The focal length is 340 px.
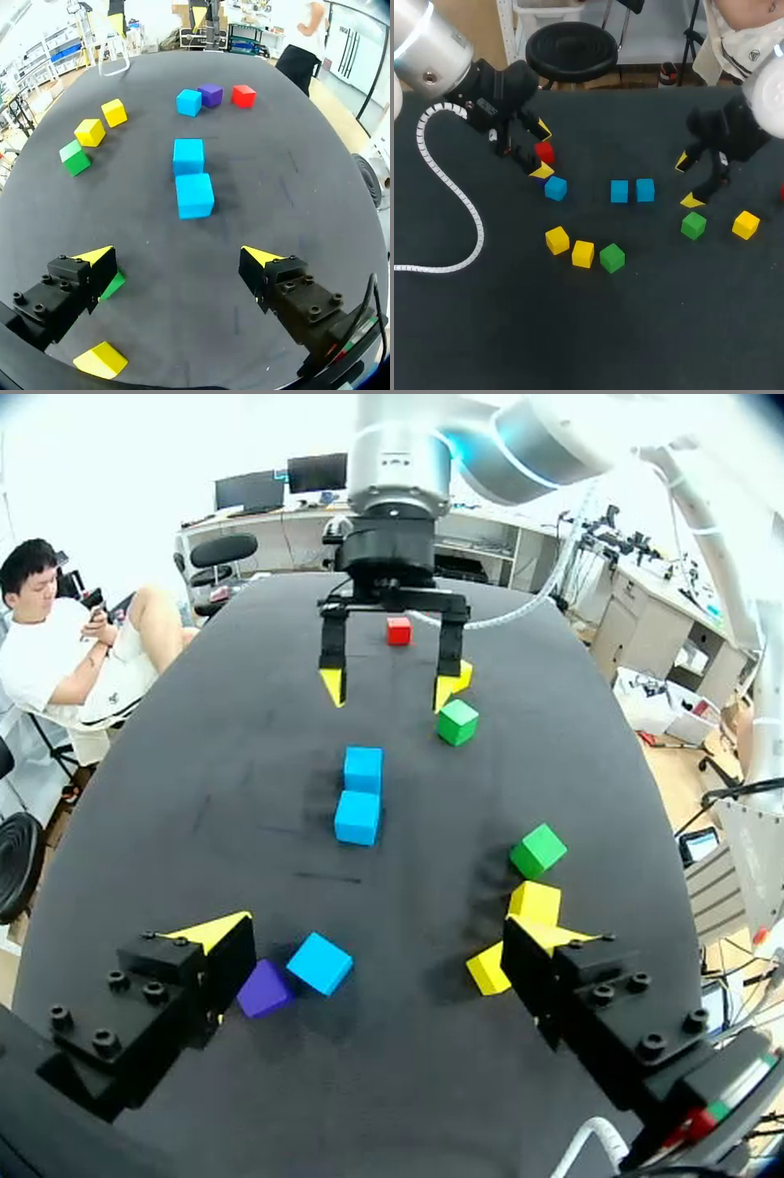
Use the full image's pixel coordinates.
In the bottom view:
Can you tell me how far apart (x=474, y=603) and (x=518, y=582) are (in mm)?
2521

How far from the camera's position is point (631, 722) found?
1.561 meters

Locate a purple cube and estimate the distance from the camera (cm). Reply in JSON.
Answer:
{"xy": [265, 987], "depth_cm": 17.5}

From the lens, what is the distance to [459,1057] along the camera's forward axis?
0.177m

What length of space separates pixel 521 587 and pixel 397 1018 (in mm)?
3175

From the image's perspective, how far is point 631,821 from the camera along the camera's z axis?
0.992 ft

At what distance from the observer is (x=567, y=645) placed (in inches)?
20.35

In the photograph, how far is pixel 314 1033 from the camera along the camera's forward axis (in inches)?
7.22

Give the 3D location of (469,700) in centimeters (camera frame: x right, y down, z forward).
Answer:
(9.3, -10.2, 39.4)

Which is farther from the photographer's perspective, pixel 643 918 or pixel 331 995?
pixel 643 918

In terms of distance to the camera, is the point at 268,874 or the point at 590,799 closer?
the point at 268,874

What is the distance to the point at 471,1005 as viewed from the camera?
0.201 m

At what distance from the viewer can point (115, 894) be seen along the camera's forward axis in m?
0.221

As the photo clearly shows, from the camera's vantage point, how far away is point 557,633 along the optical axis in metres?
0.542

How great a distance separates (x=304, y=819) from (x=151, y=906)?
15.7 centimetres

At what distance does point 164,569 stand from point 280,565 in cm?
116.8

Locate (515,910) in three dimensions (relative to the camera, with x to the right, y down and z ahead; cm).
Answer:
(9.1, 9.1, 22.9)
